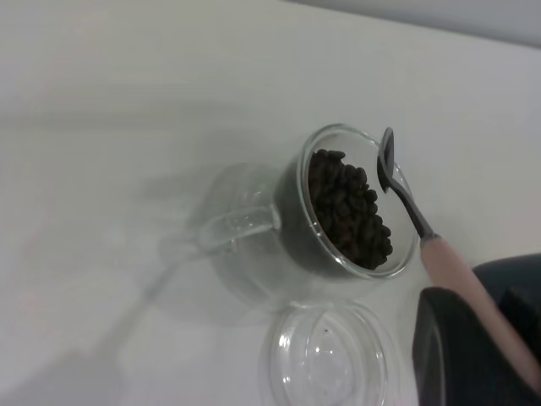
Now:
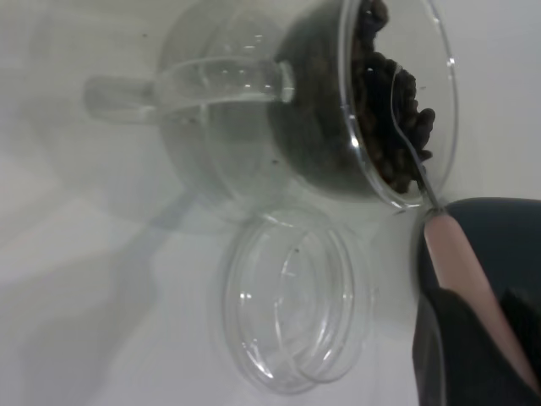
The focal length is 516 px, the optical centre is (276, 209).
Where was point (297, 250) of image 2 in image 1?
[326, 330]
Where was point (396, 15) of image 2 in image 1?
[351, 153]
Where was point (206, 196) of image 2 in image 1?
[247, 300]
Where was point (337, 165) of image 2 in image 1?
[321, 261]
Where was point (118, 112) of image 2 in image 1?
[179, 255]
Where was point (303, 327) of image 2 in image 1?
[344, 392]
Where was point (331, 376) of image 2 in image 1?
out of view
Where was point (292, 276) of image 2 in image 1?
[327, 351]
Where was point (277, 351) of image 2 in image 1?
out of view
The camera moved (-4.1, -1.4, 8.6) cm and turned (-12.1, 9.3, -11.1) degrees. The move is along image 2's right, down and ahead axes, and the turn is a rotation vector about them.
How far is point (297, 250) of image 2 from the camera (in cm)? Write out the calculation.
In image 1: (326, 330)
Lens distortion: small
With the camera's turn undone = (326, 330) rotated by (12.1, -9.3, 11.1) degrees = (229, 218)
Shift in x = 229 − 297 = -68 px
Pixels from centre = 229 − 276 = -47 px
Depth = (focal length × move right − pixels from centre × move ahead) / shift = (516 × (-4.1) − (-47) × 8.6) / (-68) = (-2115.6 − (-404.2)) / (-68) = -1711.4 / (-68) = 25.2 cm
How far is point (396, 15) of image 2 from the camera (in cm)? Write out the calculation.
In image 1: (351, 153)
Lens distortion: small
With the camera's turn undone = (351, 153) rotated by (12.1, -9.3, 11.1) degrees = (289, 48)
Shift in x = 289 − 396 = -107 px
Pixels from centre = 289 − 276 = 13 px
Depth = (focal length × move right − pixels from centre × move ahead) / shift = (516 × (-4.1) − 13 × 8.6) / (-107) = (-2115.6 − 111.8) / (-107) = -2227.4 / (-107) = 20.8 cm
